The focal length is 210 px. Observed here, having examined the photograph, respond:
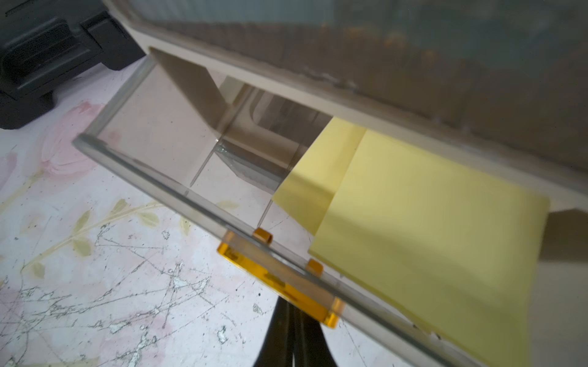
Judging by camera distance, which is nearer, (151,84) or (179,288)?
(151,84)

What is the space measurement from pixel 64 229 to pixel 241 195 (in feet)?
0.69

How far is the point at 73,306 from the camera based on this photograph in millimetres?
210

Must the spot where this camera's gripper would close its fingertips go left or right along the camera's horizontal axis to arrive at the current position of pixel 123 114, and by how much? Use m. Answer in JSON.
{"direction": "left", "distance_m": 0.077}

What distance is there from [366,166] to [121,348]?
0.874 ft

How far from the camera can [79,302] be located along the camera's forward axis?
0.21 metres

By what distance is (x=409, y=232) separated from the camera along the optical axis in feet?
0.28

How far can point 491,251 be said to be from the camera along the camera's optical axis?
7.9cm

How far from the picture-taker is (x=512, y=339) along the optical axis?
70 millimetres

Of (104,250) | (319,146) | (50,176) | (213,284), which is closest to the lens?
(319,146)

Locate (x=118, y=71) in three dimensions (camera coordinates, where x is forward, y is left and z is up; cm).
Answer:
(30.7, 25.8, 15.2)

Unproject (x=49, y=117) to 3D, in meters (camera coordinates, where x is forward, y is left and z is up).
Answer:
(0.292, 0.343, 0.083)

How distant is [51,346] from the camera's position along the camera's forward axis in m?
0.20

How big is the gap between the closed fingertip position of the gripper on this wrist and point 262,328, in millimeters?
122

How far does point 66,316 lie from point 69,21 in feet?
1.04

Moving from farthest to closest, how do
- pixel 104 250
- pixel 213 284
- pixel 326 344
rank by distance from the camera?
pixel 104 250, pixel 213 284, pixel 326 344

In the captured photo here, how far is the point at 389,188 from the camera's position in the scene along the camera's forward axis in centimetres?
9.2

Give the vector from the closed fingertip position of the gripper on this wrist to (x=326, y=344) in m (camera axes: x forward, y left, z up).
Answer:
(-0.032, -0.010, 0.003)

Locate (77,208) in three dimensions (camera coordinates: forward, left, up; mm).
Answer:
(244, 253, -32)

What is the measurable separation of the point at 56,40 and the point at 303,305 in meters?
0.43

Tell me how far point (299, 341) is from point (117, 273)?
0.24m

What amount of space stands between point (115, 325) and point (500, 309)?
11.41 inches

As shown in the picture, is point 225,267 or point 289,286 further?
point 225,267

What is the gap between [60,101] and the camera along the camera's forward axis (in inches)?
11.78

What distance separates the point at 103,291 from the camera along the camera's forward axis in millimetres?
212

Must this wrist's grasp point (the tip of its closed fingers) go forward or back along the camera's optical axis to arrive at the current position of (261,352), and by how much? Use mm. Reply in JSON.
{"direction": "back", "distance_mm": 35}

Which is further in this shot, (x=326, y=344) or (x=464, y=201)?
(x=464, y=201)
